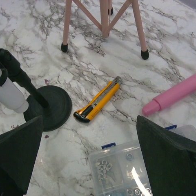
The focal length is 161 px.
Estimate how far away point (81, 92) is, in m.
0.398
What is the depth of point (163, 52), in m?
0.430
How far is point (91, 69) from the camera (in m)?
0.428
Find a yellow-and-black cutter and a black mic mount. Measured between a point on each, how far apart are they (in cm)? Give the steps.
Yellow-and-black cutter: at (98, 101), depth ≈ 36.5 cm
Black mic mount: at (47, 108), depth ≈ 36.7 cm
Gap in the image plane ≈ 11.8 cm
Depth gap = 36.7 - 36.5 = 0.2 cm
Straight-line distance = sqrt(gap in the image plane^2 + depth gap^2) = sqrt(11.8^2 + 0.2^2) = 11.8 cm
